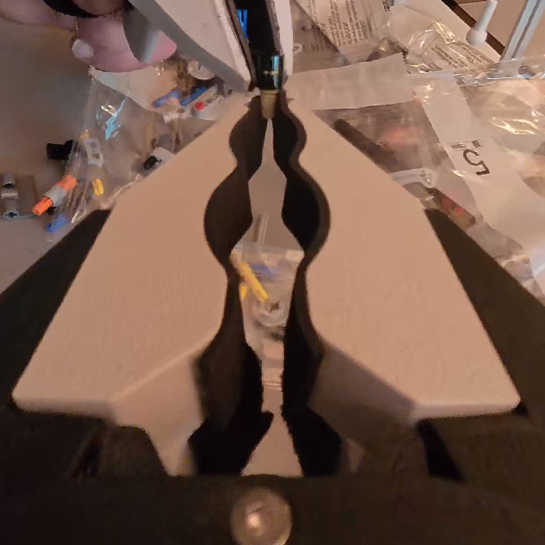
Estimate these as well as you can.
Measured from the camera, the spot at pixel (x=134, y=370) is 3 inches away.
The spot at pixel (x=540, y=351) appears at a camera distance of 3 inches.
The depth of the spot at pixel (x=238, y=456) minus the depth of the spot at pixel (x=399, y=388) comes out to 6 inches.
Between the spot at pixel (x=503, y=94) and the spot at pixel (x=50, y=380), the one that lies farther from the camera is the spot at pixel (x=503, y=94).
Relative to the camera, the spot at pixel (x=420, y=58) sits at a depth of 15 inches.
